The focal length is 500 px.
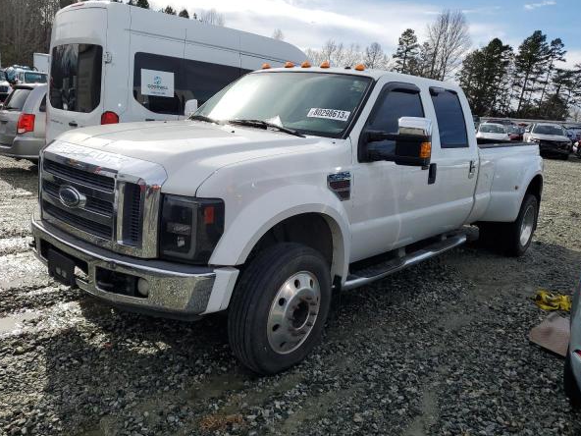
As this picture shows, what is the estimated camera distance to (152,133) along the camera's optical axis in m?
3.23

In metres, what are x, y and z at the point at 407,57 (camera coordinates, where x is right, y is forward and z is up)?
(15.87, 67.18, 21.73)

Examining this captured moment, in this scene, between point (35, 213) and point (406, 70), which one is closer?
point (35, 213)

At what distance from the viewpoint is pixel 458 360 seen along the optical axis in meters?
3.46

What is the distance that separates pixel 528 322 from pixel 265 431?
2727mm

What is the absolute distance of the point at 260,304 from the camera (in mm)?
2757

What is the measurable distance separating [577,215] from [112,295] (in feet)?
31.3

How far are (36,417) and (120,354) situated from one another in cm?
72

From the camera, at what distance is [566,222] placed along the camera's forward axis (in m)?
8.84

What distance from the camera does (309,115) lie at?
3669 millimetres

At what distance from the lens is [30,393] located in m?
2.69

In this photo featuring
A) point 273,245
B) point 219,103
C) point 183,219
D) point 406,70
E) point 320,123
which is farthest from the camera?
point 406,70

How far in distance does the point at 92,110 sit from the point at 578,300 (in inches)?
258

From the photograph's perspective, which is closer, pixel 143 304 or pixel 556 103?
pixel 143 304

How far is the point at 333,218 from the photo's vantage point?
3.22 m

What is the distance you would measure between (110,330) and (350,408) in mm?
1761

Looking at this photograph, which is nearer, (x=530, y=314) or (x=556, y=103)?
(x=530, y=314)

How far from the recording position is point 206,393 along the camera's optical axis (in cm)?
285

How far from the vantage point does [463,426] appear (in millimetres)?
2729

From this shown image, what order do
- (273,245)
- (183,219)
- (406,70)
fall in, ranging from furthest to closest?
(406,70) > (273,245) > (183,219)

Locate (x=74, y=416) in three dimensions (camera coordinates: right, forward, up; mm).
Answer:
(-1110, 2545, -1019)

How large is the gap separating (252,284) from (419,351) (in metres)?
1.50

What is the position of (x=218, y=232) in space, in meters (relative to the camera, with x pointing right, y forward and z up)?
(-0.38, 2.59, -0.07)
